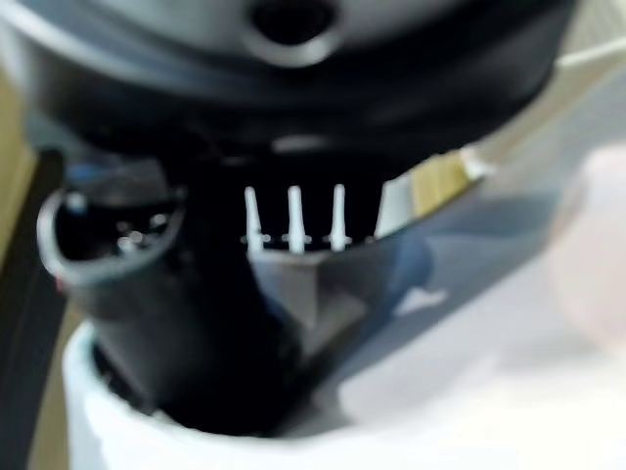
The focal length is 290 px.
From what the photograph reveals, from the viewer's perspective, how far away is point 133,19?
3.9 centimetres

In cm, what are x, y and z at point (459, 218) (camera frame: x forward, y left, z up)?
(13.2, -6.6, 1.1)

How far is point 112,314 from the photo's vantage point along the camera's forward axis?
1.99 inches

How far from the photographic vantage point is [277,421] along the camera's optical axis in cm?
8.1

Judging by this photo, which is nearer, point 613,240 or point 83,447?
point 83,447

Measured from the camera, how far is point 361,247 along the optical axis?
115 mm

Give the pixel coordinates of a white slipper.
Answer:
(469, 393)

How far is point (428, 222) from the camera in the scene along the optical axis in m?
0.132

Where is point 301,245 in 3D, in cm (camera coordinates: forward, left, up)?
(12.2, 0.4, -0.1)

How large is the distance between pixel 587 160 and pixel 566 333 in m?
0.098

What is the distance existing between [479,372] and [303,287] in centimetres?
5.7

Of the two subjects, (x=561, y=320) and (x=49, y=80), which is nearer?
(x=49, y=80)

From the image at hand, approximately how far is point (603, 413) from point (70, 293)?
0.356 ft

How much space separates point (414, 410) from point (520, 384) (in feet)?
0.090

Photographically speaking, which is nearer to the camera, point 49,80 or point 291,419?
point 49,80

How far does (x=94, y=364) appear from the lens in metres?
0.073

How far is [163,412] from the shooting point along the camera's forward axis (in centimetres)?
6.6

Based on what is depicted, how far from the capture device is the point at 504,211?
0.431 ft
